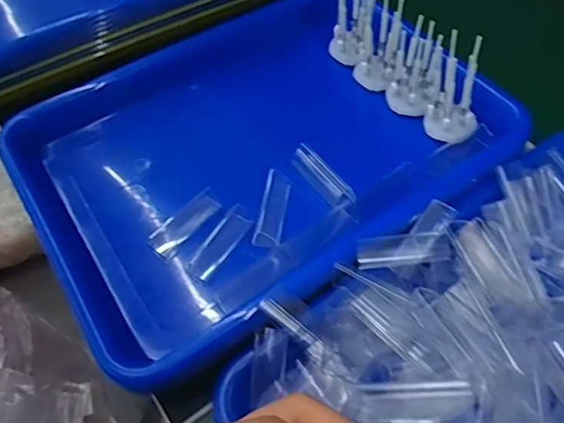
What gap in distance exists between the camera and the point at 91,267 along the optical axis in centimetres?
38.0

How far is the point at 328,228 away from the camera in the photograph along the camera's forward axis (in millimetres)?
360

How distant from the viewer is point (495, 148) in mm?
365

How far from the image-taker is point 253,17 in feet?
1.50

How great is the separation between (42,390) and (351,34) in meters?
0.65

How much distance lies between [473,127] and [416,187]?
77 mm

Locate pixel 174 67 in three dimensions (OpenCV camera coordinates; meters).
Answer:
(-0.087, -0.117, 0.436)

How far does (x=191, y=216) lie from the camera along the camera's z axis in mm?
375

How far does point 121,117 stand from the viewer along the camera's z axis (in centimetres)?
43.6

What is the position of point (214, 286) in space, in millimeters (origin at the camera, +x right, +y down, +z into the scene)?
(-43, 48, 344)

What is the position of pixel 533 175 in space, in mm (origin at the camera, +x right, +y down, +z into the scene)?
(172, -24, 347)

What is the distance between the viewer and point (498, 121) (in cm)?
38.1

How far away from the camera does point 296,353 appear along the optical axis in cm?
31.4

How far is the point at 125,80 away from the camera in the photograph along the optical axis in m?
0.42

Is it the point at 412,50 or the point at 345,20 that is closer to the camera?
the point at 412,50

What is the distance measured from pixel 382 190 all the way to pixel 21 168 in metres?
0.26

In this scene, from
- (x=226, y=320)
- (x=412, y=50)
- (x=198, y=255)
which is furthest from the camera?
(x=412, y=50)

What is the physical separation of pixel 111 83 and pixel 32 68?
0.240 feet

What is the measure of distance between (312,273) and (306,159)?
0.11 m

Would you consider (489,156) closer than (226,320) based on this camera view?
No

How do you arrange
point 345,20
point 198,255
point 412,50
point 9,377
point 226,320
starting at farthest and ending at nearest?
point 9,377 → point 345,20 → point 412,50 → point 198,255 → point 226,320

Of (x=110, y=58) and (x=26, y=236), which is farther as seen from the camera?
(x=26, y=236)
